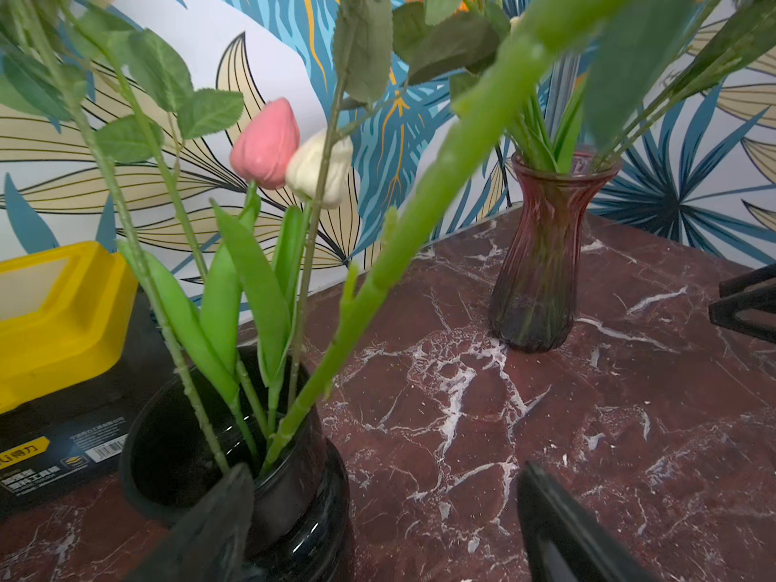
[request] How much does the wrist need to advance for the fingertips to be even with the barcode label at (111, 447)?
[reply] Ignoring sideways offset, the barcode label at (111, 447) is ahead of the fingertips along the gripper's pointing direction by 15.5 cm.
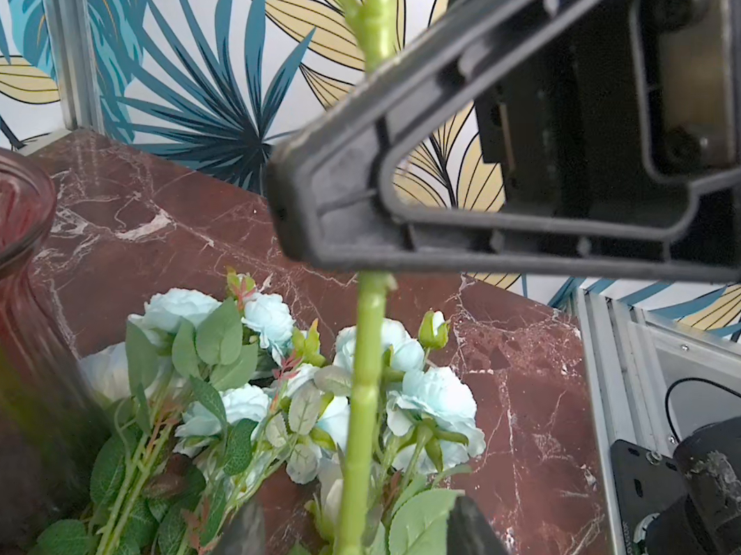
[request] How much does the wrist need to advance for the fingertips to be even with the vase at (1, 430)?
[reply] Ignoring sideways offset, the vase at (1, 430) is ahead of the fingertips along the gripper's pointing direction by 12.1 cm.
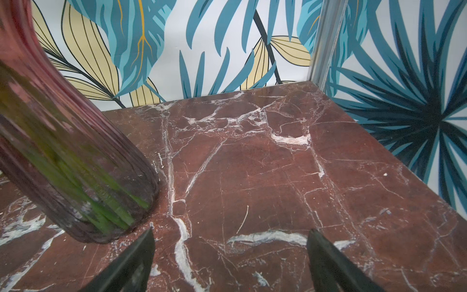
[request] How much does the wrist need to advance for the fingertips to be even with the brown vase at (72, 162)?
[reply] Ignoring sideways offset, the brown vase at (72, 162) is ahead of the fingertips along the gripper's pointing direction by 4.7 cm.
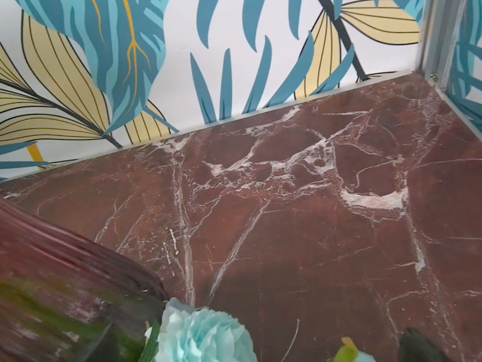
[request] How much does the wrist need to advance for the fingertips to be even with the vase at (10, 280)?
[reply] Ignoring sideways offset, the vase at (10, 280) is ahead of the fingertips along the gripper's pointing direction by 5.9 cm.
